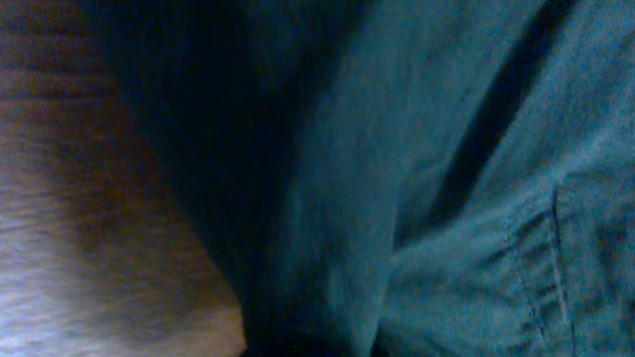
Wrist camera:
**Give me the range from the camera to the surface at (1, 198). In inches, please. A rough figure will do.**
3 in

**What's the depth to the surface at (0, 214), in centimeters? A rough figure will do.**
7 cm

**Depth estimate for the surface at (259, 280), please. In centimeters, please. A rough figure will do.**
10 cm

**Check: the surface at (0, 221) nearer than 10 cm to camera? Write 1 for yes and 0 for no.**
1

